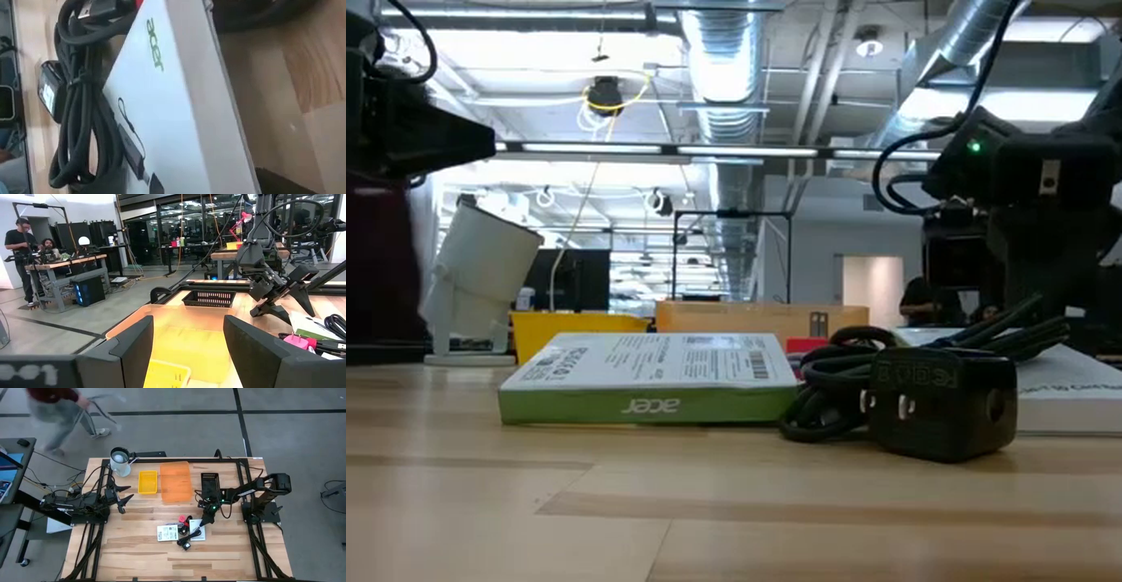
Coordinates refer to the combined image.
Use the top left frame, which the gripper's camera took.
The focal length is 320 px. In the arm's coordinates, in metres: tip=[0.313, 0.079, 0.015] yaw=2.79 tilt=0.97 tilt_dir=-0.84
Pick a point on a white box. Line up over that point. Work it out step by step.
White box: pixel (187, 115)
Going straight down, the gripper lands at: (191, 179)
Offset right in the image ≈ 0.016 m
Offset up in the image ≈ 0.021 m
Image right, in the arm's axes = (cos(yaw), sin(yaw)) = (cos(2.79), sin(2.79)) = (-0.939, 0.344)
Image up, in the arm's axes = (-sin(yaw), cos(yaw)) = (-0.344, -0.939)
Move = offset right * image right + offset up * image up = 0.016 * (-0.939, 0.344) + 0.021 * (-0.344, -0.939) = (-0.022, -0.014) m
Target = tip + move = (0.313, 0.079) + (-0.022, -0.014) = (0.291, 0.065) m
Length of the move = sqrt((-0.022)^2 + (-0.014)^2) = 0.026 m
Lined up already (within 0.02 m)? 0.026 >= 0.02, so no
